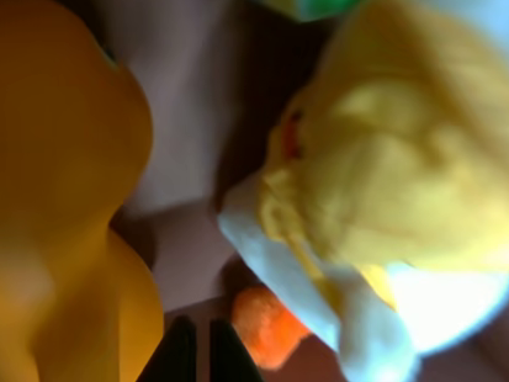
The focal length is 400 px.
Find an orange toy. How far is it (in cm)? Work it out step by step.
Position in the image: (271, 332)
Edges: (236, 298), (290, 355)
Apparent size = sqrt((290 - 236)^2 + (355 - 298)^2) = 79 px
Real size ≈ 3.0 cm
Distance from the camera = focal length * real size / apparent size = 400 * 3.0 / 79 = 15.2 cm
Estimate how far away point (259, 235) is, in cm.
12.4
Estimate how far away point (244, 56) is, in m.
0.128
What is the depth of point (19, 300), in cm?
8.5
